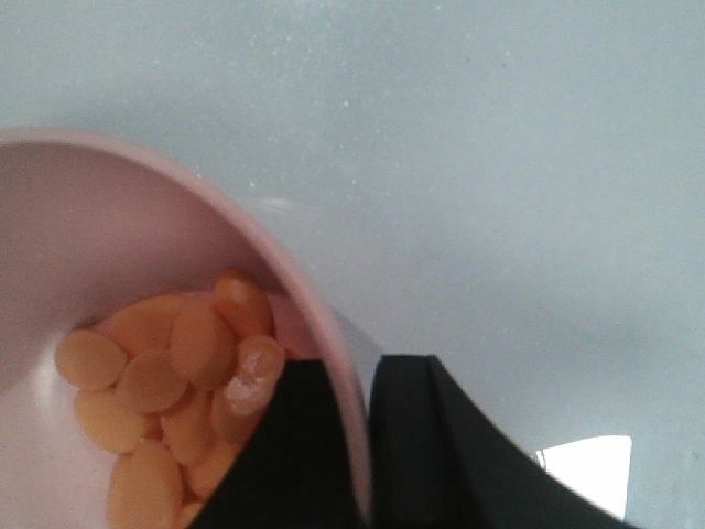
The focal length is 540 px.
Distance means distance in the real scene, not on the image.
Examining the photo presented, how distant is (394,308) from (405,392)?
0.058 metres

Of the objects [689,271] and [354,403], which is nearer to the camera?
[354,403]

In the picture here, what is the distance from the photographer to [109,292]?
151 mm

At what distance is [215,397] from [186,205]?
0.054 metres

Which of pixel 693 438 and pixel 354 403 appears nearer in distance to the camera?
pixel 354 403

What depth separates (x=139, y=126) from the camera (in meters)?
0.173

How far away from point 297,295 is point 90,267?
5.5 centimetres

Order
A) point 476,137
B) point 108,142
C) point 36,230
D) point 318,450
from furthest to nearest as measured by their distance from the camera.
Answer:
point 108,142, point 476,137, point 36,230, point 318,450

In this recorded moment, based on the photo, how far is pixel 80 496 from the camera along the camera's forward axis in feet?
0.493

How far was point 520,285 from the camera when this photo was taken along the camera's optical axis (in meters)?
0.151

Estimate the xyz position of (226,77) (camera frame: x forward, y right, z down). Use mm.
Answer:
(167, -38, -53)

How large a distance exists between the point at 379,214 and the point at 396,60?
45 millimetres

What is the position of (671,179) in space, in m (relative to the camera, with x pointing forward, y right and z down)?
(0.144, 0.085, -0.019)

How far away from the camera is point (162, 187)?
12.3cm

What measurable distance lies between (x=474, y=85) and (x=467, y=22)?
0.018 m

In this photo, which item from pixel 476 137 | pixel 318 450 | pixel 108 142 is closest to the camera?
pixel 318 450

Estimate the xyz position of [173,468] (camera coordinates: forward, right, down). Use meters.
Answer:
(0.147, -0.047, 0.058)

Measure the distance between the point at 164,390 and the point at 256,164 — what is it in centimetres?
7.1

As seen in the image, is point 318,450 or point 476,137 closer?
point 318,450

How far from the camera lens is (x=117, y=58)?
17.2 centimetres

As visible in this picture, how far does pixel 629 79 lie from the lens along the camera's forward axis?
0.146m

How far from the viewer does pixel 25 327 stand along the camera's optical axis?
0.480ft

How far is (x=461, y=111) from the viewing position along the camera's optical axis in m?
0.154
